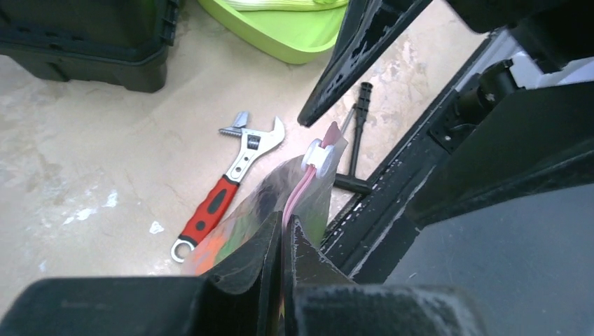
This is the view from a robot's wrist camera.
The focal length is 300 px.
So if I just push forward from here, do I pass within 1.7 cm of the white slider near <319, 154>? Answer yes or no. No
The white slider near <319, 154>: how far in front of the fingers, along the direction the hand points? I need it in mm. Roughly 9 mm.
